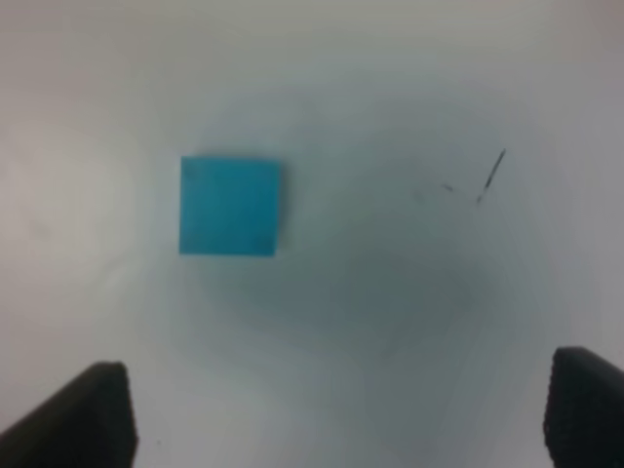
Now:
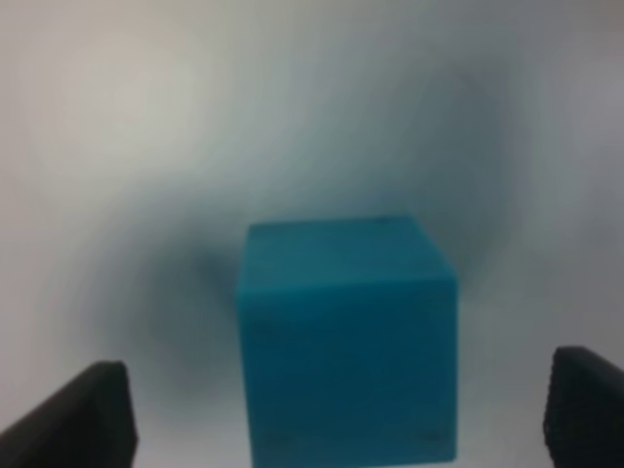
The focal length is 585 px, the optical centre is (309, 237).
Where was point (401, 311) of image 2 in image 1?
[248, 180]
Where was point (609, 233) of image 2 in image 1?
[363, 189]
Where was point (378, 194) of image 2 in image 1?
[250, 156]
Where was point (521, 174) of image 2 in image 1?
[320, 154]
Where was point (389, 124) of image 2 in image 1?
[257, 122]
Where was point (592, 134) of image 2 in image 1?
[353, 139]
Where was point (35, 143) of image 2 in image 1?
[79, 109]
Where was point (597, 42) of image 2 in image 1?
[354, 97]
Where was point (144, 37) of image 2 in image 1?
[142, 66]
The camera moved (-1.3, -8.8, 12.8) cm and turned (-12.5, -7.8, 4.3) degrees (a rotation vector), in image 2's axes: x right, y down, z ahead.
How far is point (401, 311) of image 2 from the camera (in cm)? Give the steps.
In image 1: (248, 180)
Lens distortion: small
With the camera's turn undone = (248, 180) rotated by (12.5, 7.8, -4.3) degrees = (318, 49)
Parallax in y = 49 − 311 = -262 px
Pixels from centre = 49 − 237 = -188 px
Depth = (focal length × move down − pixels from centre × move ahead) / parallax = (585 × (-8.8) − (-188) × 12.8) / (-262) = (-5148 − (-2406.4)) / (-262) = -2741.6 / (-262) = 10.5 cm
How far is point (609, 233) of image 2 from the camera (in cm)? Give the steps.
In image 1: (363, 189)
Lens distortion: small
With the camera's turn undone = (363, 189) rotated by (12.5, 7.8, -4.3) degrees = (440, 46)
Parallax in y = 46 − 233 = -187 px
Pixels from centre = 46 − 237 = -191 px
Depth = (focal length × move down − pixels from centre × move ahead) / parallax = (585 × (-8.8) − (-191) × 12.8) / (-187) = (-5148 − (-2444.8)) / (-187) = -2703.2 / (-187) = 14.5 cm
